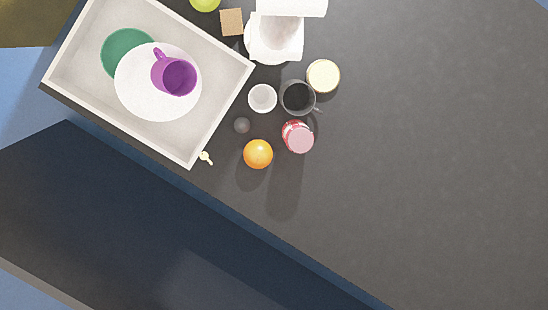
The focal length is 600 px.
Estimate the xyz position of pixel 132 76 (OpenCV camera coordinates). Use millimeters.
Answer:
(-345, -191, 1458)

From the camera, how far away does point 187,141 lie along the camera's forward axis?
155.8 centimetres

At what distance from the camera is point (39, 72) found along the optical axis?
2.174 meters

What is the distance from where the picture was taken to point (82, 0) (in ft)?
7.011

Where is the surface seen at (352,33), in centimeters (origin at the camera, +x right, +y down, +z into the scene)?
(20.1, -31.1, 153.9)

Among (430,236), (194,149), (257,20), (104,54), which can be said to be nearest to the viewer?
(257,20)

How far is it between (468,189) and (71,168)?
44.89 inches

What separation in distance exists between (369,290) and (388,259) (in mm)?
102

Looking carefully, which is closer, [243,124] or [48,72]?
[48,72]

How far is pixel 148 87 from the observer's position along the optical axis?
4.856 ft

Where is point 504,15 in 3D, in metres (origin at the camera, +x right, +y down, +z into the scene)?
(0.597, -0.363, 1.556)

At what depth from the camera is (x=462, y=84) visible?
5.193 ft

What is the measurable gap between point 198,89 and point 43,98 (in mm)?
965

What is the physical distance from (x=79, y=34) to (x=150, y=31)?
0.172 metres

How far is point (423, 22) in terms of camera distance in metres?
1.546

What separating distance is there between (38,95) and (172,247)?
2.921 feet

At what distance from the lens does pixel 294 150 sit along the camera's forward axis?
1440 millimetres

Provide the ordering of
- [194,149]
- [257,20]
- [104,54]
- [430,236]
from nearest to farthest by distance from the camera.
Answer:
[257,20] → [104,54] → [194,149] → [430,236]

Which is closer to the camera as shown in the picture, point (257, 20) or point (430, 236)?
point (257, 20)

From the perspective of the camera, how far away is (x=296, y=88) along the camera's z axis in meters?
1.551

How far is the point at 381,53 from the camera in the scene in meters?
1.553

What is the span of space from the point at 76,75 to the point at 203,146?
0.377m
